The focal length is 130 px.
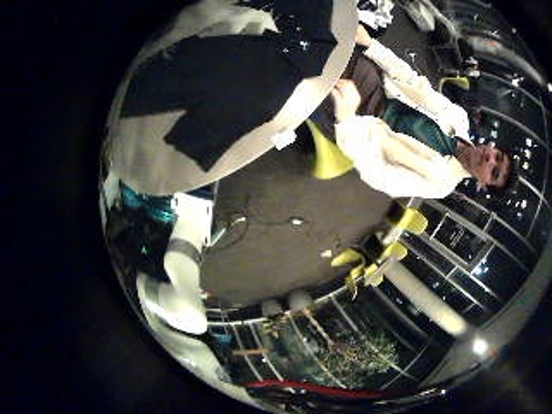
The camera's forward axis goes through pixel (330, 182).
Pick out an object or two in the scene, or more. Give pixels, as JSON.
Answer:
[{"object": "seated person", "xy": [406, 147]}]

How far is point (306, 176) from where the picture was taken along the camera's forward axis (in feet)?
3.909

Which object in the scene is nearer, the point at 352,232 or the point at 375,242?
the point at 352,232

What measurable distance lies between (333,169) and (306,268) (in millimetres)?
1918

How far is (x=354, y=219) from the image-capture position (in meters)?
1.958

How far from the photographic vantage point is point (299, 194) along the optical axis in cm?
123.3

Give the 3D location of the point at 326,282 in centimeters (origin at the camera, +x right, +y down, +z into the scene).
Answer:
(-11.1, 239.7, 263.8)

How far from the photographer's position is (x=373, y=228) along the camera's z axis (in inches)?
98.25

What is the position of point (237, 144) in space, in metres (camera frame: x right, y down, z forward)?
(-0.196, -0.080, 0.226)

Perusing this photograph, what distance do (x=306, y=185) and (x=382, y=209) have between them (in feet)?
5.557

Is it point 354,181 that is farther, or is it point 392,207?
point 392,207

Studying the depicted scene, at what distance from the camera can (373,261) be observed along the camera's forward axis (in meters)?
2.244

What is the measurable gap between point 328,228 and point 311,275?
121.6 cm

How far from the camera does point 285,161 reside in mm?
1027

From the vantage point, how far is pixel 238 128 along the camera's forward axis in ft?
0.671

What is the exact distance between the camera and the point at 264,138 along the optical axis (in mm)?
254

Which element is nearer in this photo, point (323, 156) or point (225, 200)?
point (323, 156)

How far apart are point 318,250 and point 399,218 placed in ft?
5.349
